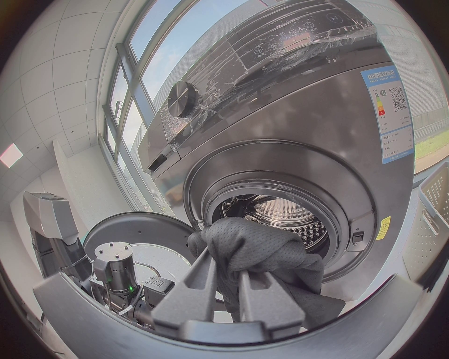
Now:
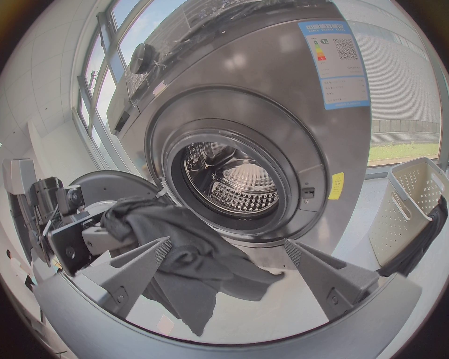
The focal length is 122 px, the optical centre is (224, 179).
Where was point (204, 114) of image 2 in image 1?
[258, 167]
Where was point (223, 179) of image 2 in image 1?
[255, 213]
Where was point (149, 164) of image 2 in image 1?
[186, 206]
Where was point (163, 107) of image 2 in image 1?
[209, 156]
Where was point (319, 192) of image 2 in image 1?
[367, 235]
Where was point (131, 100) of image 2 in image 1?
[170, 144]
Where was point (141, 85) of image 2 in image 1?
[183, 130]
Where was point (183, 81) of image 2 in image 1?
[236, 131]
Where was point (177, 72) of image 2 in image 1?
[228, 120]
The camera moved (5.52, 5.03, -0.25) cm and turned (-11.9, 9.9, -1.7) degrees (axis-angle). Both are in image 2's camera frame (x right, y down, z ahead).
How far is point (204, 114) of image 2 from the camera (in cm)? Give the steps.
Same point in image 1: (258, 167)
Lens distortion: too large to triangulate
Estimated depth ≈ 18.5 cm
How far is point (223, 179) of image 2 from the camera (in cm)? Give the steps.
Same point in image 1: (255, 213)
Lens distortion: small
Without the rotation = (255, 213) rotated by (11.9, -9.9, 1.7) degrees = (232, 187)
Parallax in x = 232 - 223 = 9 px, too small to triangulate
Estimated depth ≈ 64.9 cm
